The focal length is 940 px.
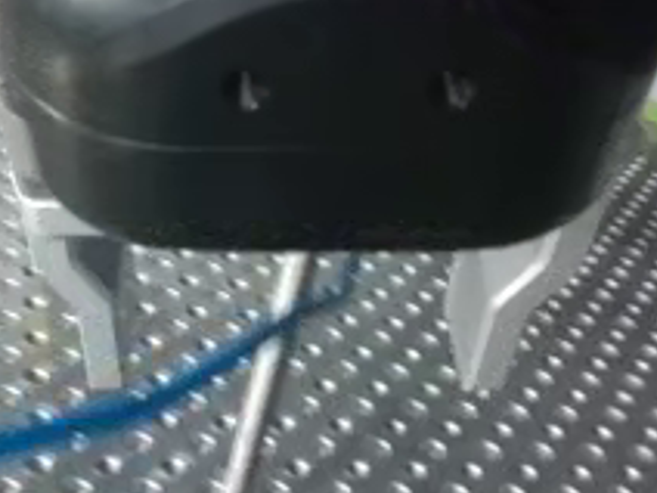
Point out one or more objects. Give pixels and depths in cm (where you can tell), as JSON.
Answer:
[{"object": "thin post", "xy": [252, 420], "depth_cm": 22.9}, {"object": "blue cable", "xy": [23, 435]}]

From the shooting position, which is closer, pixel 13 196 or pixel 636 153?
pixel 13 196

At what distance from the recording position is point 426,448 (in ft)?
1.039

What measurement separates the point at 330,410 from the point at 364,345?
4.4cm

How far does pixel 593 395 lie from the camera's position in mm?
368

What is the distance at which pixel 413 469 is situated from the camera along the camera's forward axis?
307 millimetres

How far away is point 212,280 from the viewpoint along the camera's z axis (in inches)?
14.46

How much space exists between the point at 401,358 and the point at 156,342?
3.64 inches

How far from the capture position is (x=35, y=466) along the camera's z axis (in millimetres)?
261

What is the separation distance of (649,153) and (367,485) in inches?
15.36

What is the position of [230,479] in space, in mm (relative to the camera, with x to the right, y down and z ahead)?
(-25, 61, 241)

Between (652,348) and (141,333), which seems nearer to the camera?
(141,333)

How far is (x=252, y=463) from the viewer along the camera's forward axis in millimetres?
237

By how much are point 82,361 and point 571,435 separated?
175 millimetres

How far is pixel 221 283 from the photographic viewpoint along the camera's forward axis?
0.366 metres

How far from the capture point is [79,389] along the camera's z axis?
0.964 feet

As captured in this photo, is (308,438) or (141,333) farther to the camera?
(141,333)

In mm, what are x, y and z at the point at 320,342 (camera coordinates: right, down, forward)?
(-3, 36, 351)
